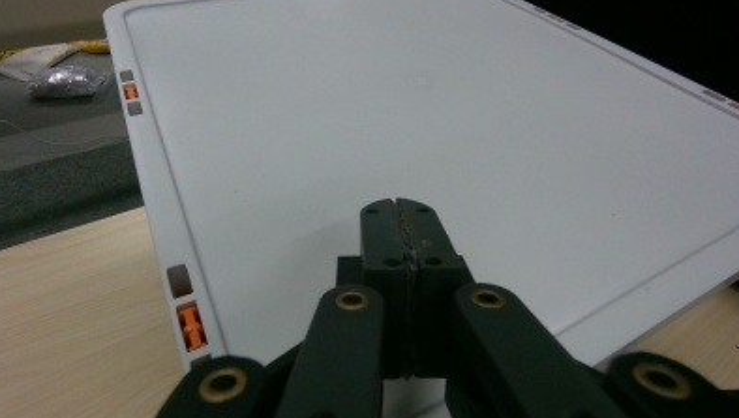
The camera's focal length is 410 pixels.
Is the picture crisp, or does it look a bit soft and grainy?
A bit soft and grainy

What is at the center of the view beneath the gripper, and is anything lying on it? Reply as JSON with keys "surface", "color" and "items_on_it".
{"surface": "flat panel with a raised rim", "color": "white", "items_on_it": []}

Find the distance between the spot at <98, 113> and the point at <434, 150>. Answer in m.
Close to 1.71 m.

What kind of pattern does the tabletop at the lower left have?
Light wood grain

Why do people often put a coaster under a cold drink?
It keeps the moisture that forms on the glass from marking the table.

does the camera sit more than 0.2 m from the spot at <256, 186>
No

